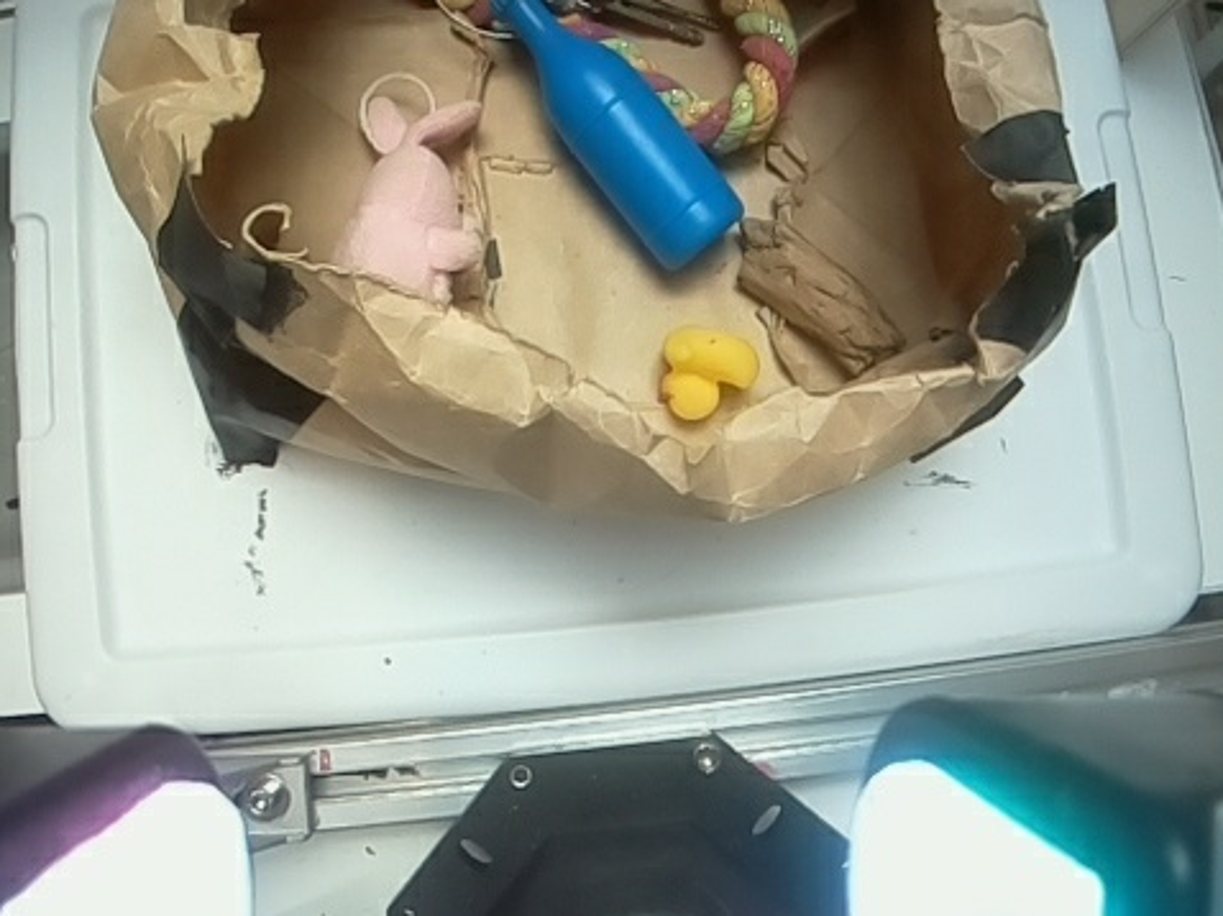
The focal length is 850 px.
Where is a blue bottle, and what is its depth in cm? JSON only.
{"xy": [656, 175], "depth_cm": 27.2}
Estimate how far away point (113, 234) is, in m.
0.298
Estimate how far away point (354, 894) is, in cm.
27.7
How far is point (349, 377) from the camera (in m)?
0.202
